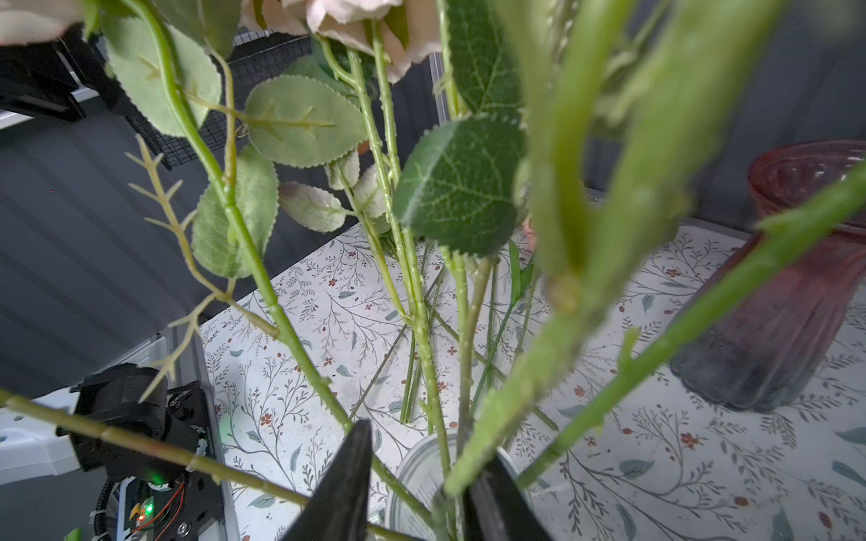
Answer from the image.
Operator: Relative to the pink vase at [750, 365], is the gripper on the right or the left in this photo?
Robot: left
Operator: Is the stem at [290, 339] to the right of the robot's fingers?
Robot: no
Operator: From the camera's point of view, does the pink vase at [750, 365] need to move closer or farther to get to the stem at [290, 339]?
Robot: closer
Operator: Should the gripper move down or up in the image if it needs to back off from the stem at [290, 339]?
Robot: down
